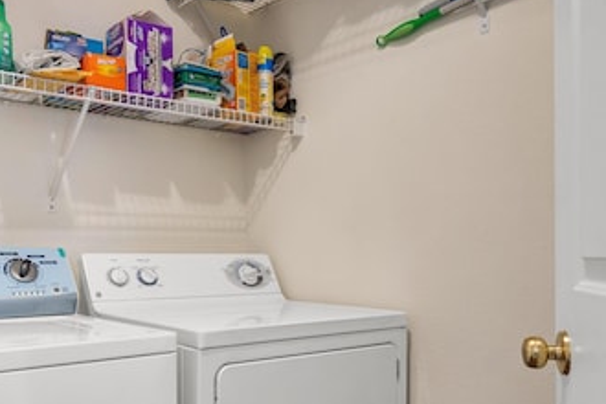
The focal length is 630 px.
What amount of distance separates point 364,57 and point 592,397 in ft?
4.87

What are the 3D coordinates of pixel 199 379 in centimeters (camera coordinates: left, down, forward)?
(24, 41, 140)

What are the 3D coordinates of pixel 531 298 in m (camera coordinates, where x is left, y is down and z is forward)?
(-0.58, 0.25, 1.64)

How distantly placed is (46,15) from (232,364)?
51.9 inches

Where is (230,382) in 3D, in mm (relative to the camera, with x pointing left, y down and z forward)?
(173, 429, 1456)

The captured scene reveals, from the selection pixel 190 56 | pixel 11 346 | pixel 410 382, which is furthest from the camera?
pixel 190 56

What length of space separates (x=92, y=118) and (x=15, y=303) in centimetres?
71

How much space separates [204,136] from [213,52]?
326 millimetres

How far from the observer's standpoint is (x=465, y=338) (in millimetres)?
1781

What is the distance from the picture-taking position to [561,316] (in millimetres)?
1012

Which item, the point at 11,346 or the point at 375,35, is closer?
the point at 11,346

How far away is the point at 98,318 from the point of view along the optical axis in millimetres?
1750

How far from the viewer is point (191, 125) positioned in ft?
7.74

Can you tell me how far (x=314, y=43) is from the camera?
7.60 ft

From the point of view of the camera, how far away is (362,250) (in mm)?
2082

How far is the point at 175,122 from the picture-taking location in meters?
2.29

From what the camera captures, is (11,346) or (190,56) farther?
(190,56)

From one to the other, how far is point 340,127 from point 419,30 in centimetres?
40

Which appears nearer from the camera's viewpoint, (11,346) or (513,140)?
(11,346)

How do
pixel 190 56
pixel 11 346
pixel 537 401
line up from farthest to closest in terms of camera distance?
pixel 190 56 > pixel 537 401 > pixel 11 346

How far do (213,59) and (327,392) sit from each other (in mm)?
1237

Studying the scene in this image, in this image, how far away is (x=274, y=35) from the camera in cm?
250

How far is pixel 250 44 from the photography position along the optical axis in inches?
102
